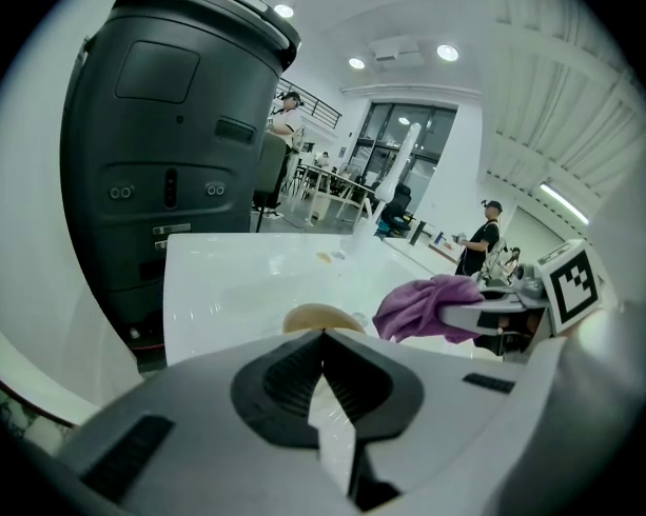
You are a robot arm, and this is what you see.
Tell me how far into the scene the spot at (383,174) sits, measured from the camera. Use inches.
168.2 in
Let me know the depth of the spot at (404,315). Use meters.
0.169 m
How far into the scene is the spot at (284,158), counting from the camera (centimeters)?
93.9 cm
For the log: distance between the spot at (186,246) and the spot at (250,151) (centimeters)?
32.4 cm
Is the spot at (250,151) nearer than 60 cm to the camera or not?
yes
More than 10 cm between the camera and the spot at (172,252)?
yes
